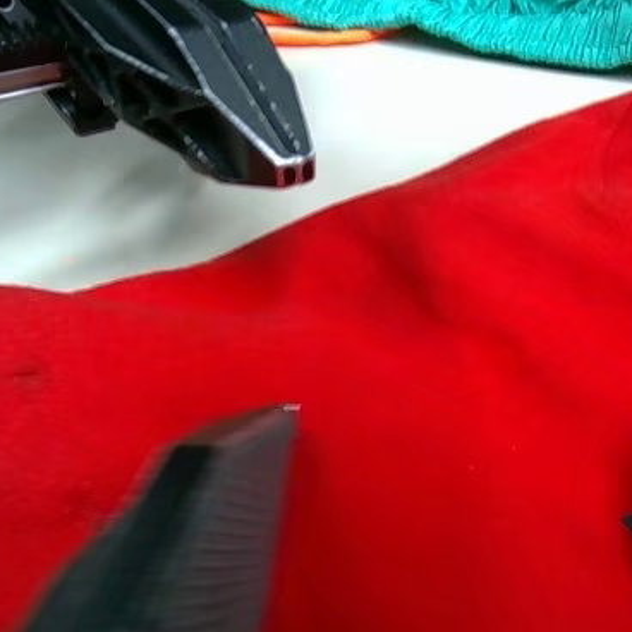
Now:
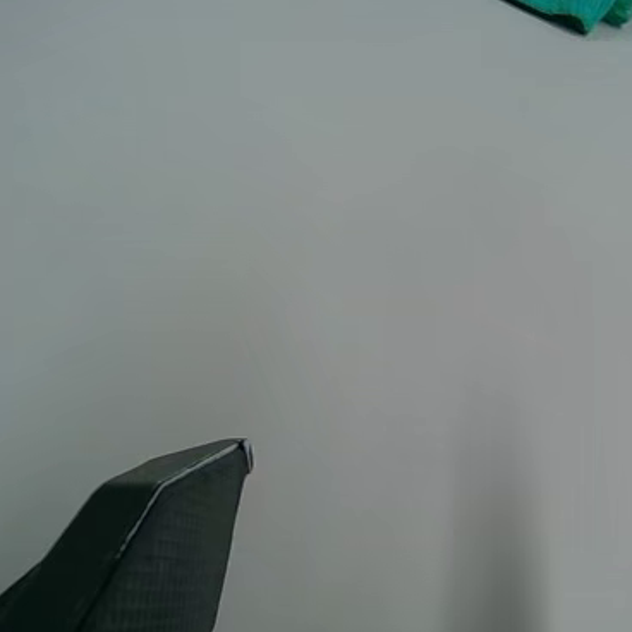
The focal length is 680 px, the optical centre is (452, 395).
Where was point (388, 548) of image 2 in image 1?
out of view
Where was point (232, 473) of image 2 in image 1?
on the gripper
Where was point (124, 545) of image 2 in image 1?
on the gripper
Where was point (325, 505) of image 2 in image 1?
out of view
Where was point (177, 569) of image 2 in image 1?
on the gripper
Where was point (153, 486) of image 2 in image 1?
on the gripper
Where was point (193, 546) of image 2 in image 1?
on the gripper
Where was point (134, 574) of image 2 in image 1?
on the gripper
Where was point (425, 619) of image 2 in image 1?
out of view
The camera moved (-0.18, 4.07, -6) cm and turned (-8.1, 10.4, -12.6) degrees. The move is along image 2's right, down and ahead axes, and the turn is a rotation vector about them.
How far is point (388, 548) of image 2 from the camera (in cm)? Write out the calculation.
Match in image 1: out of view, so can't triangulate
Depth: about 12.7 cm
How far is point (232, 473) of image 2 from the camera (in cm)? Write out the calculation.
Match in image 1: it moves with the camera, so can't triangulate
Depth: about 9.4 cm
